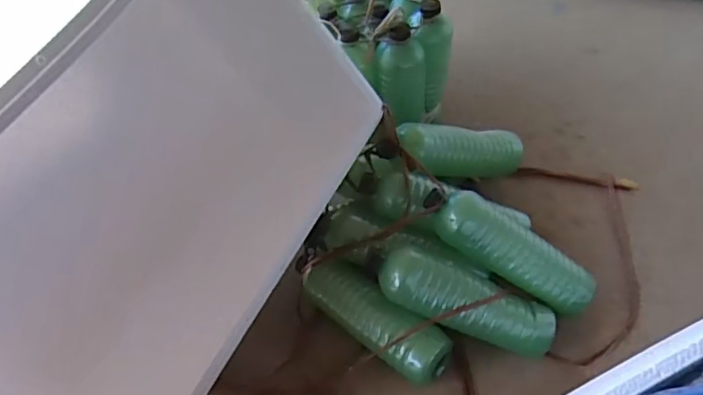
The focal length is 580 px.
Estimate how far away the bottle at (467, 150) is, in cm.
85.1
